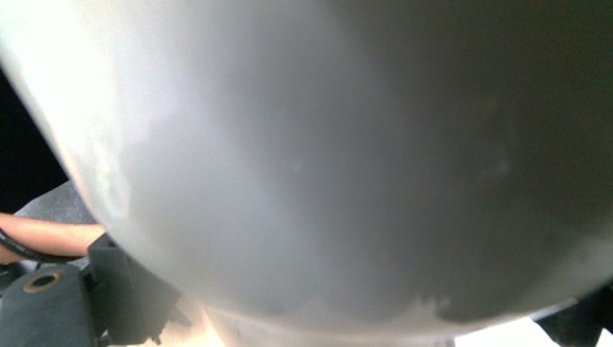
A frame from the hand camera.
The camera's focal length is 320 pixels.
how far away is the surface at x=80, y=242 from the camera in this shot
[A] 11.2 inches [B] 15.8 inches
B

